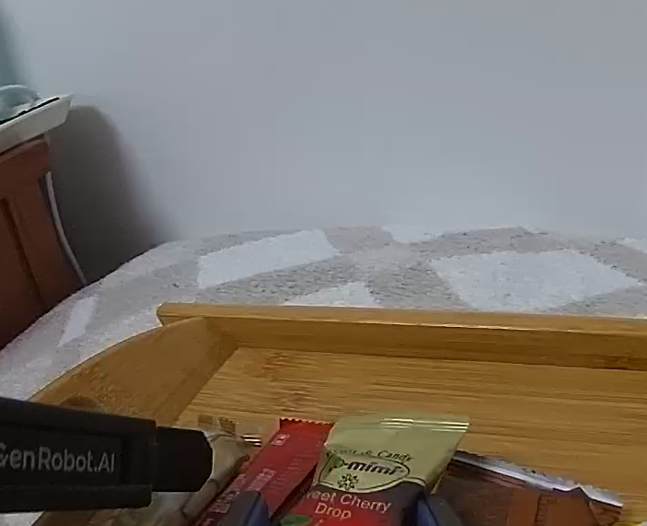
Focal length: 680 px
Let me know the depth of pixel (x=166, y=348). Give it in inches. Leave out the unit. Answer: 11
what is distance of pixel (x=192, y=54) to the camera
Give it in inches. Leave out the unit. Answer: 20
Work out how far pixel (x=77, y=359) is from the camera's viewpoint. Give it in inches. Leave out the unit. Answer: 14
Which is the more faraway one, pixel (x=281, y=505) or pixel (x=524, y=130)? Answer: pixel (x=524, y=130)
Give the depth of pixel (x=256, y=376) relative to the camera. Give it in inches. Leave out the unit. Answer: 11
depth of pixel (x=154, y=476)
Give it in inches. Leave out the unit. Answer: 5
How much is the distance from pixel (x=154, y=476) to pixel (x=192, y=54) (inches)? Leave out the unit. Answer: 17
